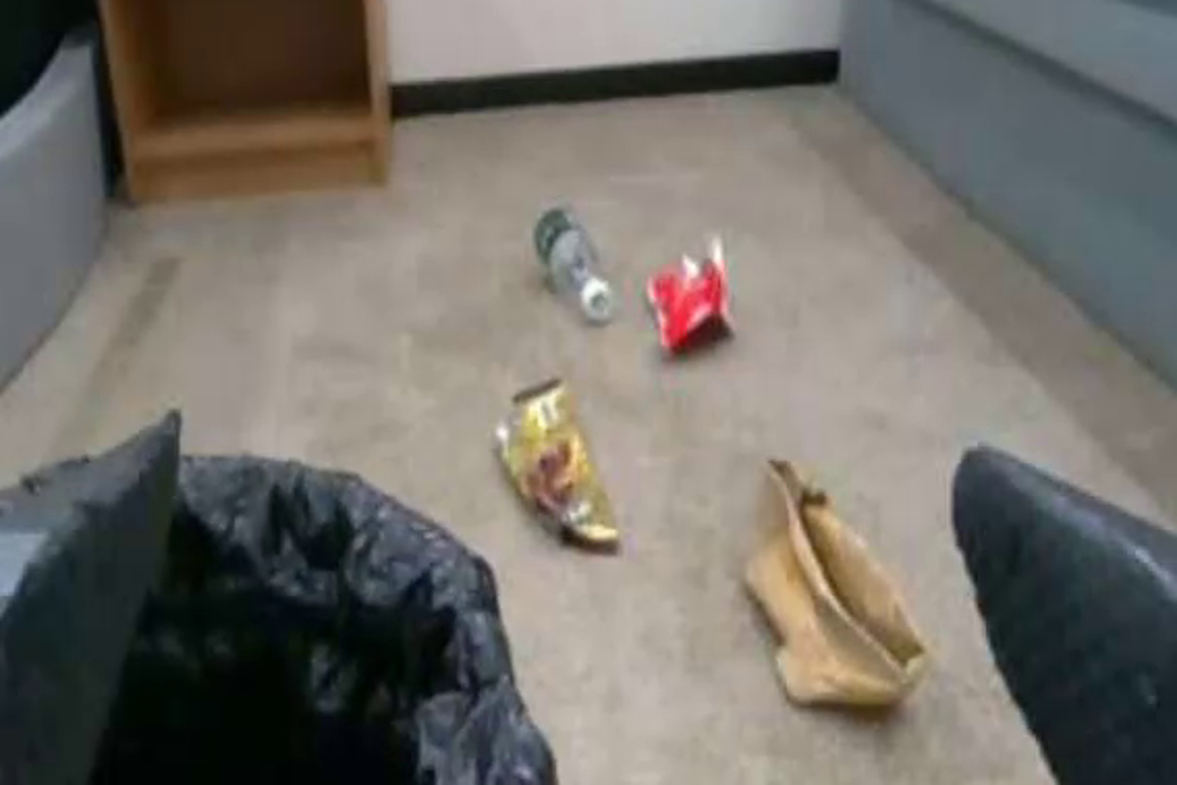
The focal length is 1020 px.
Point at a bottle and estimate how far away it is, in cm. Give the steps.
Pixel: (567, 254)
Endpoints: (549, 211), (597, 322)
Size in pixels = √((597 - 549)² + (322 - 211)²) = 121 px
True size ≈ 13.9 cm
Depth = focal length × true size / size in pixels = 1020 × 13.9 / 121 = 117.2 cm
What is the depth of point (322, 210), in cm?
151.8
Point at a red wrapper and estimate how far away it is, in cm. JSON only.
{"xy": [692, 289], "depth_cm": 110.2}
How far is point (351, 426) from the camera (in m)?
1.026
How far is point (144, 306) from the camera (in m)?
1.278
